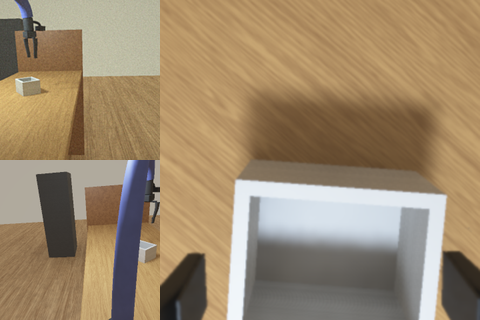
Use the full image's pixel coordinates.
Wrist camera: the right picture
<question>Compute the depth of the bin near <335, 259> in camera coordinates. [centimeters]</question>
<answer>I'd estimate 31.5cm.</answer>
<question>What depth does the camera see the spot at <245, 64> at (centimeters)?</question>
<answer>Around 29.5cm.</answer>
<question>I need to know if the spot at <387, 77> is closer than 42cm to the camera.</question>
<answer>yep</answer>
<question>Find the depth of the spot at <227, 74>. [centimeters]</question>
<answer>29.6cm or so.</answer>
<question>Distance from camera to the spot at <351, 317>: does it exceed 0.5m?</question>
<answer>nope</answer>
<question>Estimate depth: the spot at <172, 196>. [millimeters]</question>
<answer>It's 308mm away.</answer>
